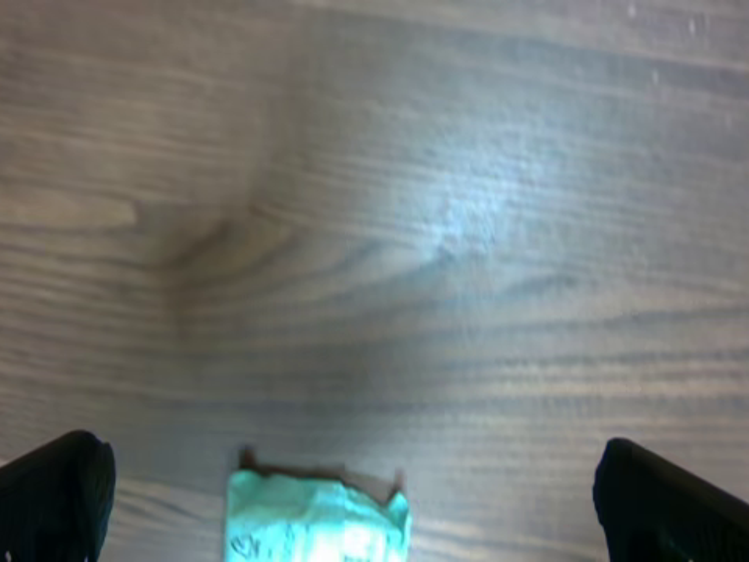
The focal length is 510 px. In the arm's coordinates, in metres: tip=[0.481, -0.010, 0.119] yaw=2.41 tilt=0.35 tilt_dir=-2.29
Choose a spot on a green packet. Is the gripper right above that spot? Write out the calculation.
Green packet: pixel (301, 520)
Going straight down, the gripper lands at: (345, 331)
Gap right in the picture ≈ -0.017 m
Gap up in the picture ≈ -0.076 m
Picture right, in the arm's axes = (cos(yaw), sin(yaw)) = (cos(2.41), sin(2.41)) = (-0.744, 0.668)
Picture up, in the arm's axes = (-sin(yaw), cos(yaw)) = (-0.668, -0.744)
Move = gap right · picture right + gap up · picture up = -0.017 · (-0.744, 0.668) + (-0.076) · (-0.668, -0.744) = (0.063, 0.045) m
Goal = tip + move = (0.481, -0.010) + (0.063, 0.045) = (0.544, 0.035) m
Length of the move = √(0.063² + 0.045²) = 0.077 m
Lined up (within 0.02 m)? 0.077 ≥ 0.02, so no
